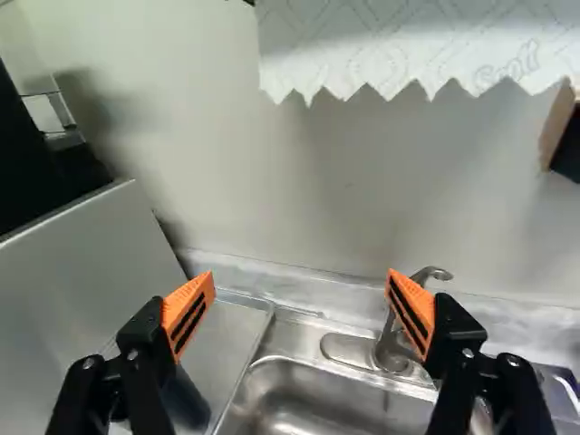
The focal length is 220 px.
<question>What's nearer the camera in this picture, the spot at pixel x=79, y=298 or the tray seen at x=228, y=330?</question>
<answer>the spot at pixel x=79, y=298</answer>
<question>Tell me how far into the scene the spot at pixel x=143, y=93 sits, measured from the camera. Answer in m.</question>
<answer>0.371 metres</answer>
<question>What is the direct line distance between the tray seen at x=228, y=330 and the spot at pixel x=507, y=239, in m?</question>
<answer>0.545 metres</answer>
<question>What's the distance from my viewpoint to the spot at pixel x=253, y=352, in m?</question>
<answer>0.418 metres</answer>
